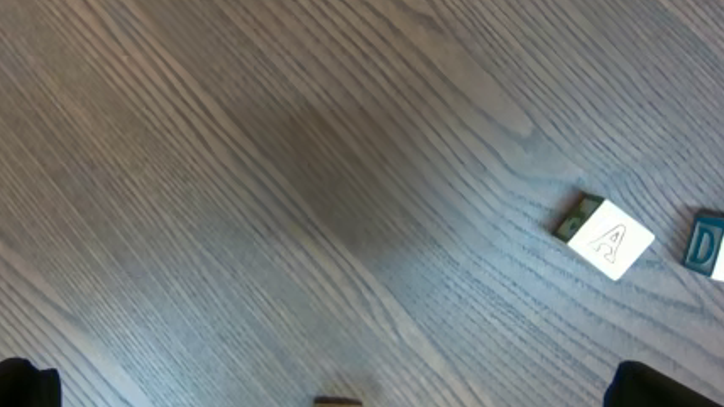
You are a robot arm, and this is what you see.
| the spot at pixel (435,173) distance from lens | 0.318 m. |
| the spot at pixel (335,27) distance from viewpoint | 0.313 m. |
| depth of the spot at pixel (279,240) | 0.326 m. |
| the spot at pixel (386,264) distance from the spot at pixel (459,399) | 0.091 m. |
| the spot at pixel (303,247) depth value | 0.325 m. |
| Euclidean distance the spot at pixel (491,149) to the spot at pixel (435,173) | 0.033 m. |
